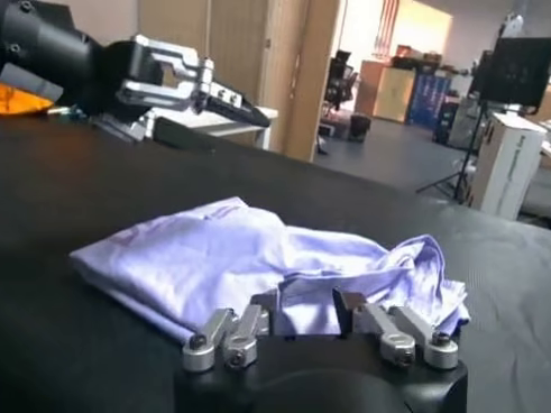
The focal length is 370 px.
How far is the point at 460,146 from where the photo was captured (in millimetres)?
5940

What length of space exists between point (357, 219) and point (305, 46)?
2148 millimetres

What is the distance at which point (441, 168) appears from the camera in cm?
437.2

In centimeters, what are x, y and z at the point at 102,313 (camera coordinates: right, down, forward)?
(-12.9, 8.0, 27.9)

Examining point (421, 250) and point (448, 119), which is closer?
point (421, 250)

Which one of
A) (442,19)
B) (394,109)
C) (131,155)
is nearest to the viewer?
(131,155)

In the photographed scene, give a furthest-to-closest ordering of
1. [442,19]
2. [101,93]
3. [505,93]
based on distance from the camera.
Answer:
1. [442,19]
2. [505,93]
3. [101,93]

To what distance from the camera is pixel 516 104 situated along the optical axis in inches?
75.09

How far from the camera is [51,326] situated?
26.1cm

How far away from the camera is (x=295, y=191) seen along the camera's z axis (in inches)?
22.73

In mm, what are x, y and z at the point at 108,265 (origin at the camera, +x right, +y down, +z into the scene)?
(-128, 45, 286)

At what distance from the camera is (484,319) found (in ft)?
1.070

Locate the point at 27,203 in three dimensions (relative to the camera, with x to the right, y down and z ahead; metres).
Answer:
(-0.287, -0.003, 0.435)

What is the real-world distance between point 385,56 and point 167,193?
684.1 cm

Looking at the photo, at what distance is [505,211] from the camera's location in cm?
119.2

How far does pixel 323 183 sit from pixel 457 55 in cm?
692.5

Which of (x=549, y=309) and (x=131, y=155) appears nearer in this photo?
(x=549, y=309)

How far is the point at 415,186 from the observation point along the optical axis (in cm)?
355.3

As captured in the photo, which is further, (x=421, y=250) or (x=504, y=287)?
(x=504, y=287)

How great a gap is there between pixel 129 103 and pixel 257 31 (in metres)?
2.034

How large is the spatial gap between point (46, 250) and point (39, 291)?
66mm

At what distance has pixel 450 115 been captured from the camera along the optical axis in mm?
6269

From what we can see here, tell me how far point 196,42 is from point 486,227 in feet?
7.478
